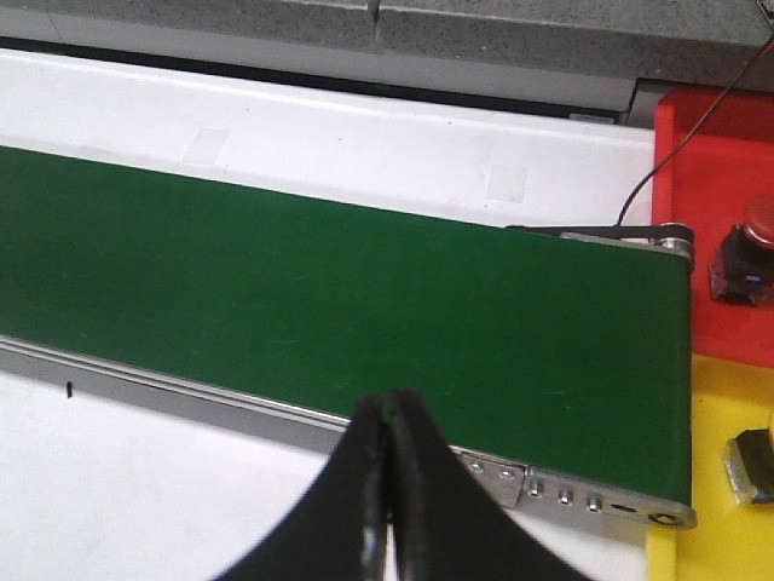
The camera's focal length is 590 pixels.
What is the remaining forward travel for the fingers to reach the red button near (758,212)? around 26.3 centimetres
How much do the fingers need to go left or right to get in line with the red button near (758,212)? 22.5 centimetres to the right
